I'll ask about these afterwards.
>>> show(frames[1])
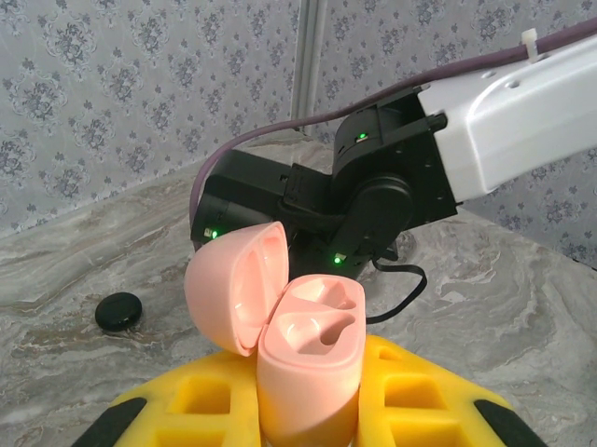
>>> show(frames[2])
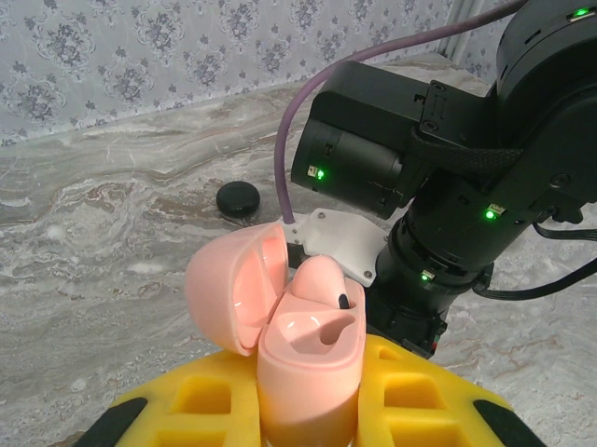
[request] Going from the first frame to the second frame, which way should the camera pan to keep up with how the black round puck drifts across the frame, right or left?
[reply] Right.
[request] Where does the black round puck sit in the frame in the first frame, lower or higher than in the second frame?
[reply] Lower.
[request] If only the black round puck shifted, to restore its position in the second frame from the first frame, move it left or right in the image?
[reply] Right.
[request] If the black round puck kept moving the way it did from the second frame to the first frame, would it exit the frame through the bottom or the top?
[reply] The bottom.
